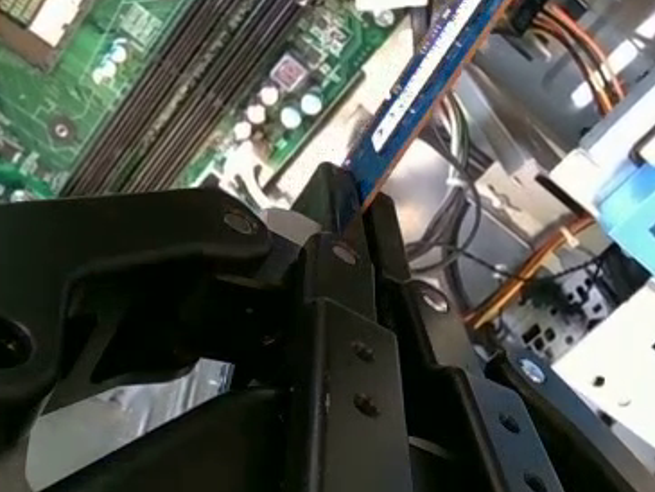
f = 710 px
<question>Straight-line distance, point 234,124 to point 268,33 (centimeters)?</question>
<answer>4.1 centimeters</answer>
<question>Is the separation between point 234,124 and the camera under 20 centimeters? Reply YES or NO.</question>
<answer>NO</answer>
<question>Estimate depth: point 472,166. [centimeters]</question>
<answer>26.8 centimeters</answer>
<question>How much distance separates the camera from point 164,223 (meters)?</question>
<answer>0.100 meters</answer>
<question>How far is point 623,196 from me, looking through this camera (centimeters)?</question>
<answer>15.0 centimeters</answer>
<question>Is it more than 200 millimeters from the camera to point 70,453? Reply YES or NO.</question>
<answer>YES</answer>
